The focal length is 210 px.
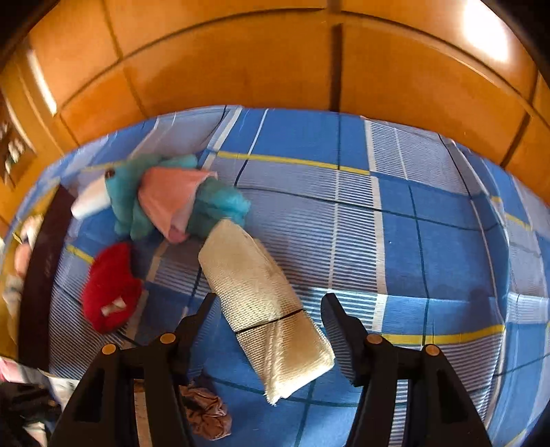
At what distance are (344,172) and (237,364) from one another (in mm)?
190

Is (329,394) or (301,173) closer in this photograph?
(329,394)

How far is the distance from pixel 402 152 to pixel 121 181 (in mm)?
298

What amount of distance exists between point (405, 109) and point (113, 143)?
0.530 metres

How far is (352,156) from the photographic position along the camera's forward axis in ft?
0.662

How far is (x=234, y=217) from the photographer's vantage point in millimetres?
146

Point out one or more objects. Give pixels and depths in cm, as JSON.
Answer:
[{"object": "bed sheet", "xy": [447, 241], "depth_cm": 14.4}, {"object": "rolled cream cloth", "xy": [265, 309], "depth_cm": 10.9}]

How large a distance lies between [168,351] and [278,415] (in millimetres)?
82

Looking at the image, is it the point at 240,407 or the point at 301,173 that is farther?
the point at 301,173

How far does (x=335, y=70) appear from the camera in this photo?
221 millimetres

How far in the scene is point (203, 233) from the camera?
0.155 meters

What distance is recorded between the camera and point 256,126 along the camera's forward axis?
23.4 centimetres

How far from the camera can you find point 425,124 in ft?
0.780

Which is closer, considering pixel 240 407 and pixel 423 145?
pixel 240 407

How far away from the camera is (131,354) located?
0.064m

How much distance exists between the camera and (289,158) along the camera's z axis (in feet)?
0.677

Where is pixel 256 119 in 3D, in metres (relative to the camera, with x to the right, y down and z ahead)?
(-0.018, -0.155, 0.240)

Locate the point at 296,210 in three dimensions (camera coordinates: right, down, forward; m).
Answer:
(0.022, -0.024, 0.173)
